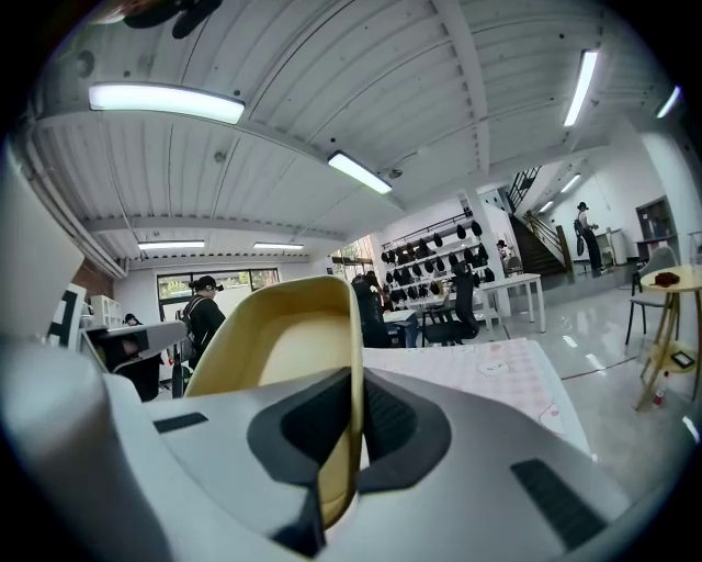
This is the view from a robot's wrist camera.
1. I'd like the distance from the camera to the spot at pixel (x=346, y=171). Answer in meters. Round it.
1.9 metres.
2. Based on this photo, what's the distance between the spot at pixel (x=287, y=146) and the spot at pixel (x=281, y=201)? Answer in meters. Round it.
1.4 metres.
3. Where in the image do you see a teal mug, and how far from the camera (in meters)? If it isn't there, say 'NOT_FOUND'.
NOT_FOUND
